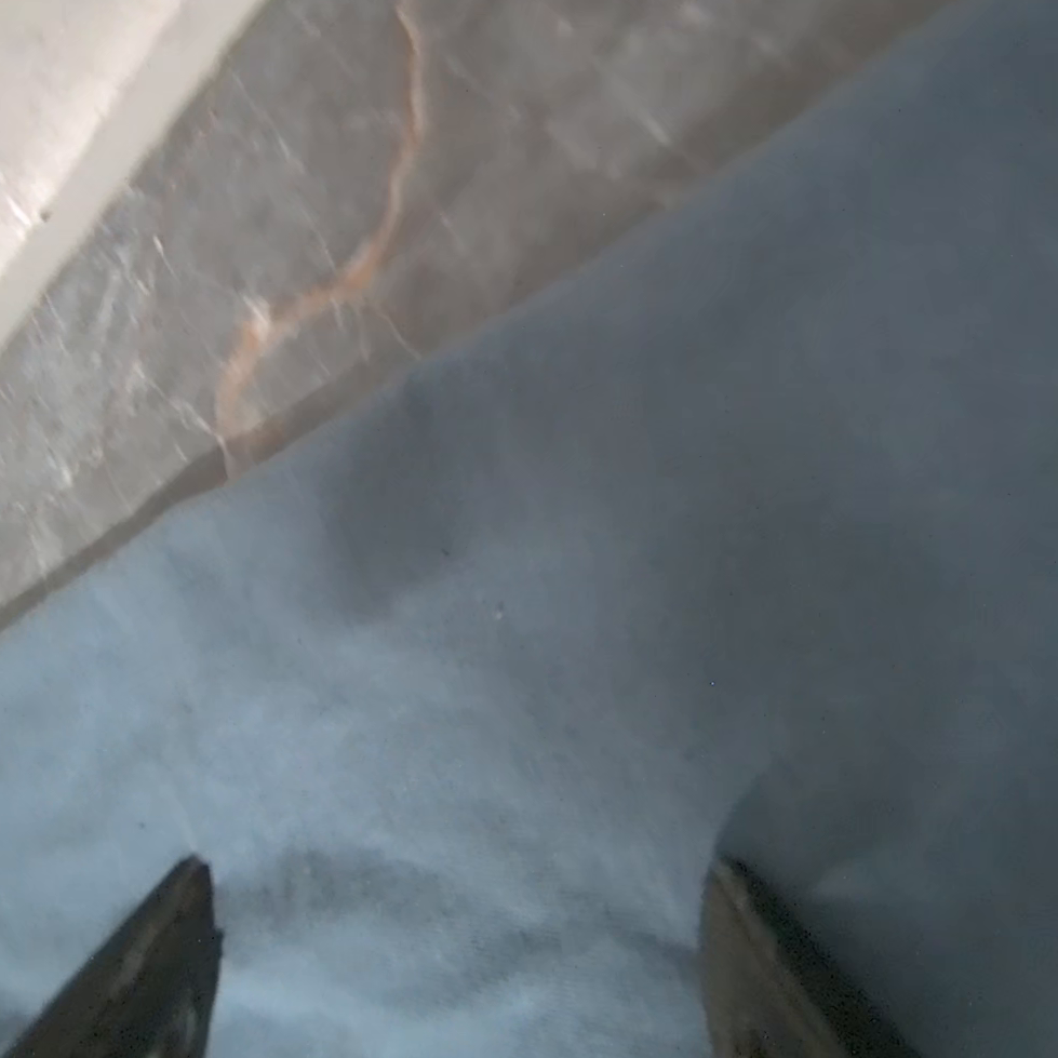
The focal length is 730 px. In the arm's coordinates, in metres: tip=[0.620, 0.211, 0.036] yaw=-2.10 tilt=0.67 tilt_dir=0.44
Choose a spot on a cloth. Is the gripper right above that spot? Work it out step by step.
Cloth: at (959, 544)
Going straight down, the gripper lands at: (516, 831)
Offset right in the image ≈ 0.052 m
Offset up in the image ≈ 0.046 m
Image right, in the arm's axes = (cos(yaw), sin(yaw)) = (cos(-2.10), sin(-2.10)) = (-0.505, -0.863)
Image up, in the arm's axes = (-sin(yaw), cos(yaw)) = (0.863, -0.505)
Move = offset right · image right + offset up · image up = 0.052 · (-0.505, -0.863) + 0.046 · (0.863, -0.505) = (0.013, -0.068) m
New position = tip + move = (0.620, 0.211) + (0.013, -0.068) = (0.633, 0.143) m
Length of the move = √(0.013² + (-0.068)²) = 0.069 m
Lined up (within 0.02 m)? 0.069 ≥ 0.02, so no
